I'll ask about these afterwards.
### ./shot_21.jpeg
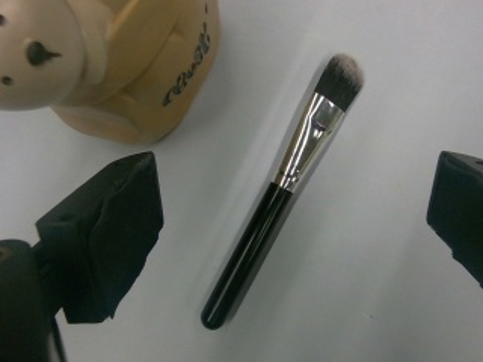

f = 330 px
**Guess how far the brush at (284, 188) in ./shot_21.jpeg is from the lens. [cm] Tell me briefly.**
About 15 cm.

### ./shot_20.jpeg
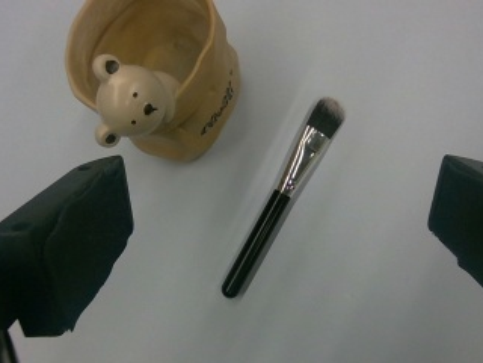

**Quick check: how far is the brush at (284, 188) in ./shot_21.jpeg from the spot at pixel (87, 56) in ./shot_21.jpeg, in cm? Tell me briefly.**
About 10 cm.

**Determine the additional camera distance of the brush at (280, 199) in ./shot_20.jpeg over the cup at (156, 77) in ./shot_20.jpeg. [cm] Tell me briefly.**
7 cm behind.

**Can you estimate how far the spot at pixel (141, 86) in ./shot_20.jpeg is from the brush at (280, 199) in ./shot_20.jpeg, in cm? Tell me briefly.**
Around 11 cm.

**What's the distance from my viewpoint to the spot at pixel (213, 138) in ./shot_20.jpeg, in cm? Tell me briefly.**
Close to 21 cm.

